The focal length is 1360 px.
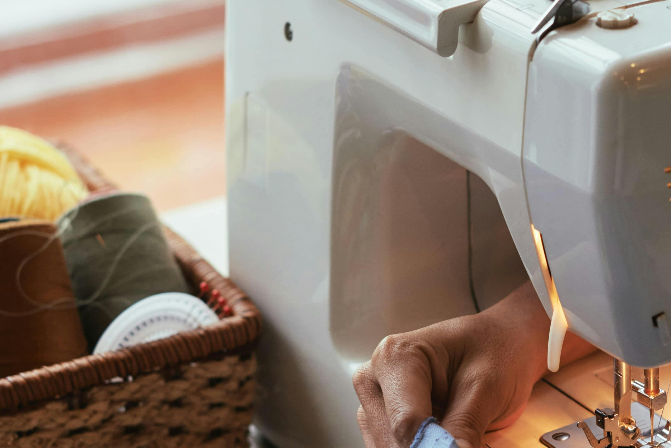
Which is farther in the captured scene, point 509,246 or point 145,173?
point 145,173

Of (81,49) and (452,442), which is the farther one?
(81,49)

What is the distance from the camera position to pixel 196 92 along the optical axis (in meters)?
3.66

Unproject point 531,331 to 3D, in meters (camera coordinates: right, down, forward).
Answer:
(0.14, 0.08, 0.96)

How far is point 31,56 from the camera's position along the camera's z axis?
3397 mm

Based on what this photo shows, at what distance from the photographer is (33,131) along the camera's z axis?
343cm

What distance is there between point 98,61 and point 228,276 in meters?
2.42

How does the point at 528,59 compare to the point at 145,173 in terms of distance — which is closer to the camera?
the point at 528,59

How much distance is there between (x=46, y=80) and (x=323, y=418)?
253 cm

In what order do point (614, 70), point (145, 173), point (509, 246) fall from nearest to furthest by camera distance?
point (614, 70)
point (509, 246)
point (145, 173)

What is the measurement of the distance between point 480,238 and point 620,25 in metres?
0.33

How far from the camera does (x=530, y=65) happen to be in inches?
30.4

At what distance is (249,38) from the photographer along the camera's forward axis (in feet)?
3.55

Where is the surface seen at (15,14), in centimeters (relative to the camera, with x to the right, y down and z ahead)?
(-78, -51, 347)

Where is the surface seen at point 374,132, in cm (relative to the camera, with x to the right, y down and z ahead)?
(3, -7, 98)

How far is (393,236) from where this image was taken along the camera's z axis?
1023 mm

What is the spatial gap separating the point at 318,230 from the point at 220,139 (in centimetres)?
250

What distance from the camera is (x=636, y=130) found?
71 cm

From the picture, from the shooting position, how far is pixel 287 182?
1.07 meters

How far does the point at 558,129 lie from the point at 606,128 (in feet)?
0.14

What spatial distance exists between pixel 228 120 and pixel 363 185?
19cm

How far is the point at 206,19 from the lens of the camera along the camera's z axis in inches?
144

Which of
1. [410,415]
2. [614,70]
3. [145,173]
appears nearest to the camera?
[614,70]
